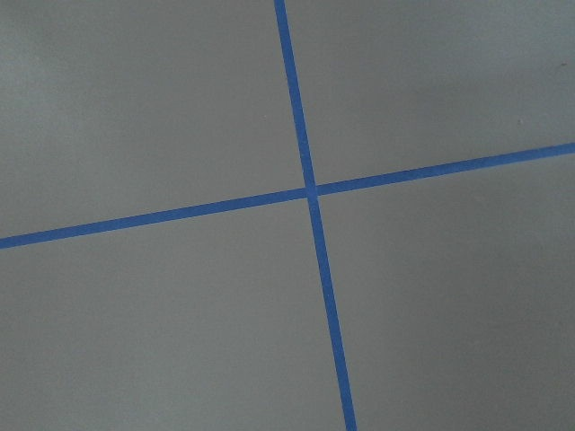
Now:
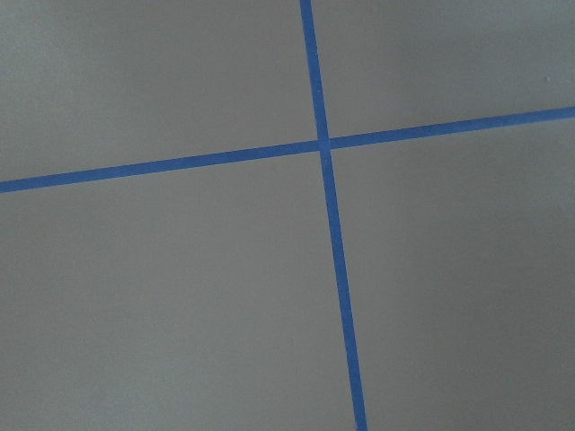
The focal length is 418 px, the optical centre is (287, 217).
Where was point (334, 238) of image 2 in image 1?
[324, 280]
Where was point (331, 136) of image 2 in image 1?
[317, 183]
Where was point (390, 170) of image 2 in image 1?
[375, 213]
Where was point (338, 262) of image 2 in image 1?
[328, 303]
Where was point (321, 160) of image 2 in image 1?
[308, 206]
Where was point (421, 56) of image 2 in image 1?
[400, 105]
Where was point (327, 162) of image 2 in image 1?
[314, 207]
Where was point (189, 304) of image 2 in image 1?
[187, 349]
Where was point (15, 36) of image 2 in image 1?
[22, 101]
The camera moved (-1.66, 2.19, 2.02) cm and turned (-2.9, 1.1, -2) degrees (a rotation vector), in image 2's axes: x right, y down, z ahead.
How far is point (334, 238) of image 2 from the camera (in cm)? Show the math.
Same point in image 1: (324, 280)
Lens distortion: small
Corrected for the turn = (324, 280) rotated by (2.9, -1.1, 2) degrees = (314, 260)
Shift in y = 260 - 238 = 22 px
Pixels from centre = 260 - 217 = 43 px
Depth = (focal length × move down - pixels from centre × move ahead) / shift = (418 × 2.19 - 43 × 2.02) / 22 = (915.42 - 86.86) / 22 = 828.56 / 22 = 37.7 cm
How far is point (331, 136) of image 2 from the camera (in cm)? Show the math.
Same point in image 1: (317, 183)
Lens distortion: small
Corrected for the turn = (317, 183) rotated by (2.9, -1.1, 2) degrees = (311, 163)
Shift in y = 163 - 136 = 27 px
Pixels from centre = 163 - 217 = -54 px
Depth = (focal length × move down - pixels from centre × move ahead) / shift = (418 × 2.19 - (-54) × 2.02) / 27 = (915.42 - (-109.08)) / 27 = 1024.5 / 27 = 37.9 cm
